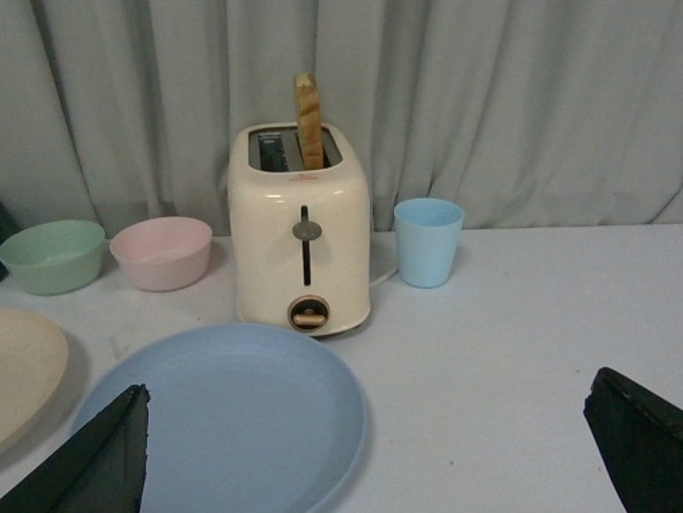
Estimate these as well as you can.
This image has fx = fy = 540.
**Question:** Which way to the blue plate at pixel column 228, row 429 from the tool tip, left or right?
**Answer:** Left.

**Question:** Question for the scene: gripper goes 0.38 meters ahead in its facing direction — is the blue plate at pixel column 228, row 429 still beyond it? Yes or no?
**Answer:** No.

**Question:** Find how much the blue plate at pixel column 228, row 429 is above or below the end effector axis, per the wrist camera.
**Answer:** Down by 0.259 meters.

